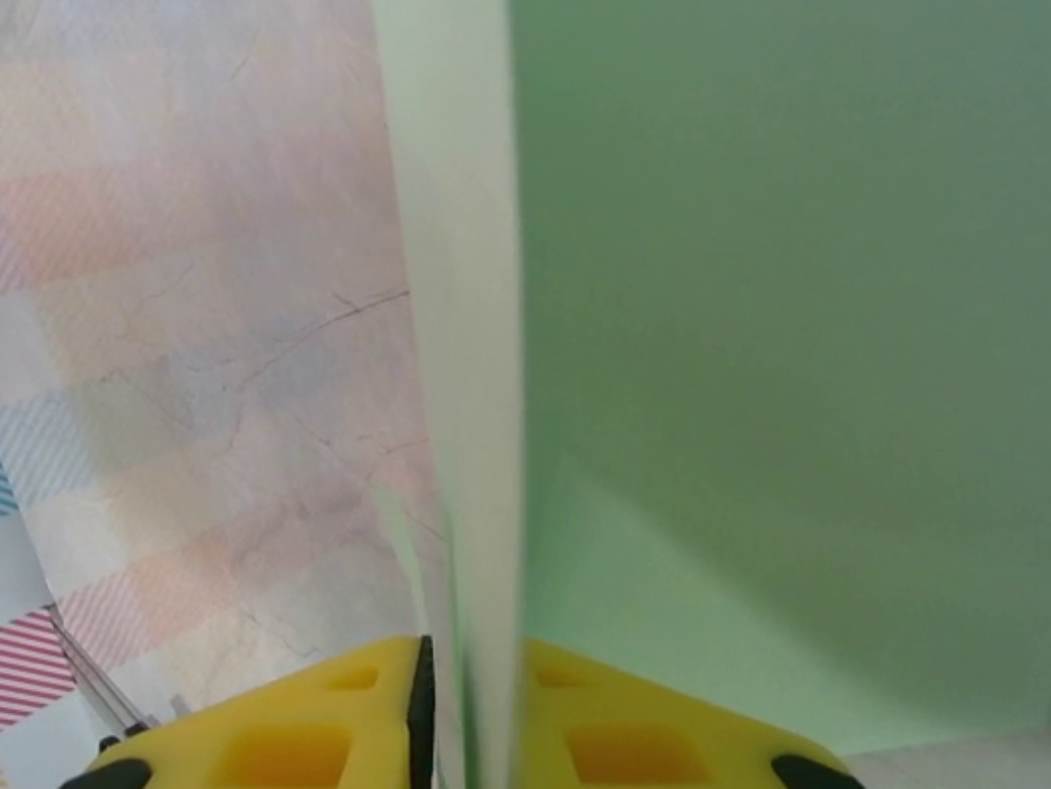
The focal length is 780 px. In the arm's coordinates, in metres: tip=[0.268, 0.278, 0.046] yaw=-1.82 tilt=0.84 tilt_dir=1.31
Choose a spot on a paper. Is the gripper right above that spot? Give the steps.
Paper: pixel (773, 297)
Where the gripper would land: (629, 552)
Offset right in the image: about 0.015 m
Offset up in the image: about 0.043 m
Image right, in the arm's axes = (cos(yaw), sin(yaw)) = (cos(-1.82), sin(-1.82)) = (-0.247, -0.969)
Image up, in the arm's axes = (-sin(yaw), cos(yaw)) = (0.969, -0.247)
Move = offset right * image right + offset up * image up = 0.015 * (-0.247, -0.969) + 0.043 * (0.969, -0.247) = (0.038, -0.025) m
Goal = tip + move = (0.268, 0.278) + (0.038, -0.025) = (0.306, 0.253) m
Length of the move = sqrt(0.038^2 + (-0.025)^2) = 0.045 m
Lined up (within 0.02 m)? 0.045 >= 0.02, so no
